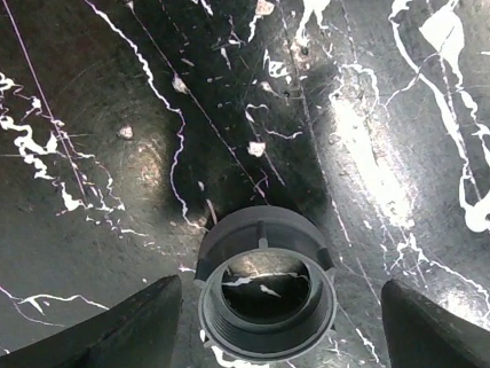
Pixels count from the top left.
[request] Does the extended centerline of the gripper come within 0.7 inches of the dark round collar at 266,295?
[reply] No
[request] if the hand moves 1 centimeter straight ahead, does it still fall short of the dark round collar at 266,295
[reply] Yes
